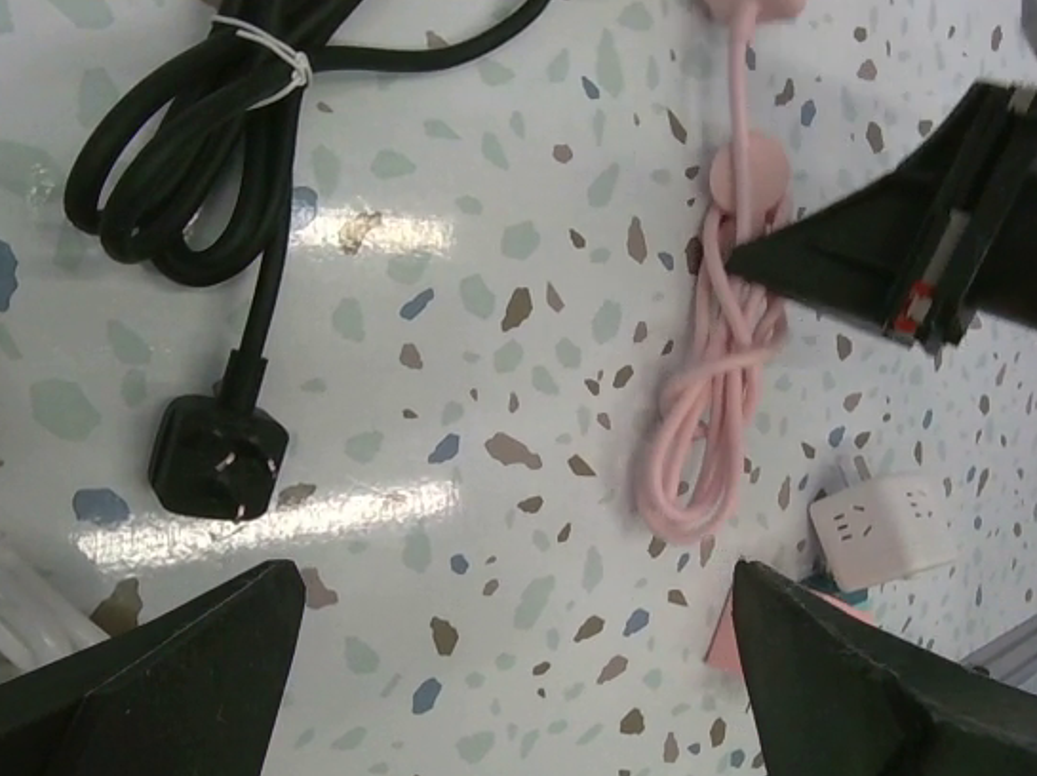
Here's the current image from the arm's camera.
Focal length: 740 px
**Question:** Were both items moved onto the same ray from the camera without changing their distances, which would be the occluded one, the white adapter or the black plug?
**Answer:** the white adapter

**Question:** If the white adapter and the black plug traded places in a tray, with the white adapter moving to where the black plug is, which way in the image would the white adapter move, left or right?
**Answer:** left

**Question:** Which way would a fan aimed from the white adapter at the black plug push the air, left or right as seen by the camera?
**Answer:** left

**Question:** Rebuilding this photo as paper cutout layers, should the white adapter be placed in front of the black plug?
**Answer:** no

